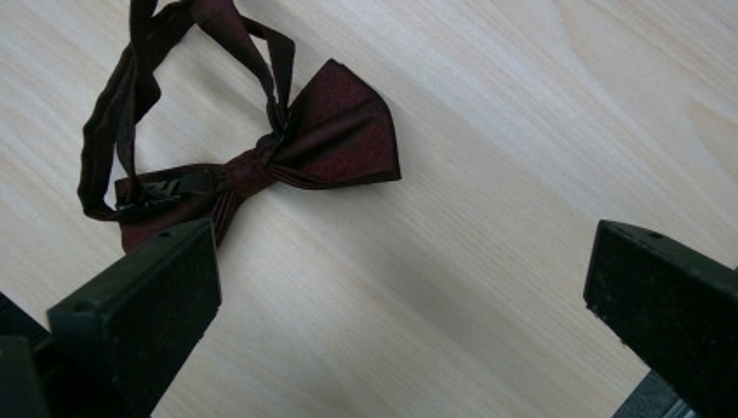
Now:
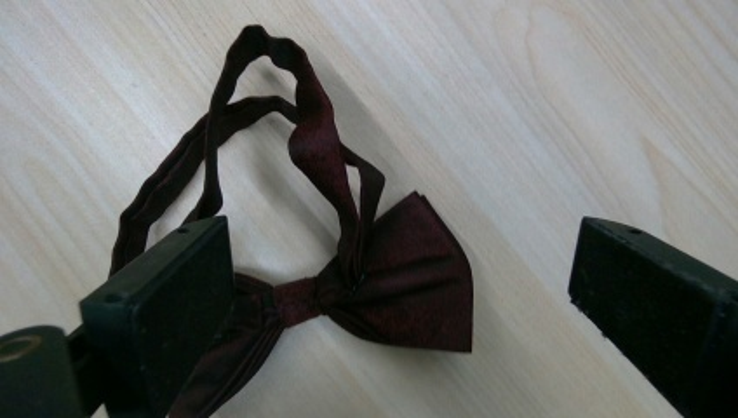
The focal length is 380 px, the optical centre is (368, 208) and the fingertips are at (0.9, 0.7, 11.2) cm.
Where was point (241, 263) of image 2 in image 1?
[198, 159]
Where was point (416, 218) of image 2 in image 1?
[334, 79]
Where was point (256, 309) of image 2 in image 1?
[208, 178]
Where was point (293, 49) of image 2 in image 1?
out of view
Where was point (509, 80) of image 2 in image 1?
out of view
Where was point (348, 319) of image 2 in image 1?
[287, 172]
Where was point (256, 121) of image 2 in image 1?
[186, 32]
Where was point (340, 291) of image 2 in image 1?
[273, 146]
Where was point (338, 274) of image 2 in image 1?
[271, 135]
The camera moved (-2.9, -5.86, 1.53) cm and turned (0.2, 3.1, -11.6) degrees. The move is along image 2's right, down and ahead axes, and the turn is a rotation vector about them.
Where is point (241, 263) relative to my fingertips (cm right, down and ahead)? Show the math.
Match in image 1: (198, 159)
Lens distortion: small
Corrected for the turn = (198, 159) rotated by (-0.2, -3.1, 11.6) degrees = (187, 123)
Disparity in y = 123 - 263 = -140 px
Pixels from centre = 123 - 208 = -85 px
Depth = (focal length · move down - pixels from centre · move ahead) / disparity = (380 · (-5.86) - (-85) · 1.53) / (-140) = (-2226.8 - (-130.05)) / (-140) = -2096.75 / (-140) = 15.0 cm
Right of the camera = (x - centre x) · depth / focal length = (241 - 368) · 15.0 / 380 = -5.0 cm
Down from the camera = (y - centre y) · depth / focal length = (263 - 208) · 15.0 / 380 = 2.2 cm
Offset = (right, down, depth) - fingertips = (-5.0, 2.2, 15.0) - (0.9, 0.7, 11.2) = (-5.9, 1.5, 3.8) cm
If I closed now, would that point be between the fingertips? no
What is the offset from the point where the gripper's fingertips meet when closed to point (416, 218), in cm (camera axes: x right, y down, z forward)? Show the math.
Match in image 1: (334, 79)
Lens distortion: small
Corrected for the turn = (334, 79) rotated by (-0.2, -3.1, 11.6) degrees = (340, 74)
Disparity in y = 74 - 218 = -144 px
Pixels from centre = 74 - 208 = -134 px
Depth = (focal length · move down - pixels from centre · move ahead) / disparity = (380 · (-5.86) - (-134) · 1.53) / (-144) = (-2226.8 - (-205.02)) / (-144) = -2021.78 / (-144) = 14.0 cm
Right of the camera = (x - centre x) · depth / focal length = (416 - 368) · 14.0 / 380 = 1.8 cm
Down from the camera = (y - centre y) · depth / focal length = (218 - 208) · 14.0 / 380 = 0.4 cm
Offset = (right, down, depth) - fingertips = (1.8, 0.4, 14.0) - (0.9, 0.7, 11.2) = (0.9, -0.3, 2.8) cm
If I closed now, would that point be between the fingertips? no
